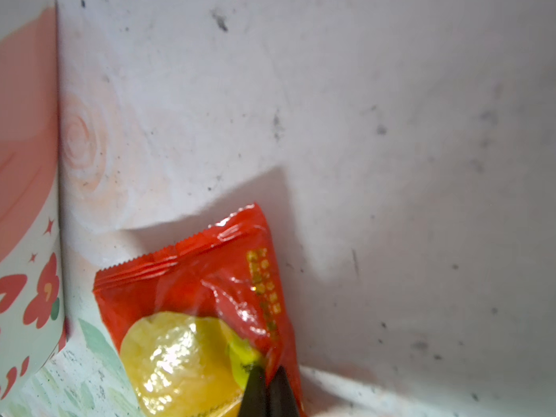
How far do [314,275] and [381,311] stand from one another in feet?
0.07

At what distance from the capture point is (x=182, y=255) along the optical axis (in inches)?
3.51

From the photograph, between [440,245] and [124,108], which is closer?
[440,245]

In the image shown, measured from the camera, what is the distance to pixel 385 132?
0.215ft

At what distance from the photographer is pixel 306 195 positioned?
0.255 ft

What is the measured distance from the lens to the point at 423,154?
0.06 metres

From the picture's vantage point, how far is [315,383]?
9.5 cm

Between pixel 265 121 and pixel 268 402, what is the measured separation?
74mm

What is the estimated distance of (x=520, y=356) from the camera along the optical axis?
65mm

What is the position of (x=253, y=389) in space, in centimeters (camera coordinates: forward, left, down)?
(7.4, 0.7, 4.9)

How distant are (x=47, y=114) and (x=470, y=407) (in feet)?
0.58

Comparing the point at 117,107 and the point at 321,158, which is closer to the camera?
the point at 321,158

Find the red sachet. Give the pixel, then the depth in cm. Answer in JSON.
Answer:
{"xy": [198, 307], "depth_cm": 8.5}

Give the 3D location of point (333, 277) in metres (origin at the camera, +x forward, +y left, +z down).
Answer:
(0.081, -0.017, 0.020)

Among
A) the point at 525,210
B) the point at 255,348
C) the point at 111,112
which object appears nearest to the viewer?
the point at 525,210

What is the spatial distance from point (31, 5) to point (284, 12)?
9.1 cm

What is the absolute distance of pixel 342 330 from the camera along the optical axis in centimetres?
8.5

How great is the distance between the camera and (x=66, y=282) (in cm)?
16.2
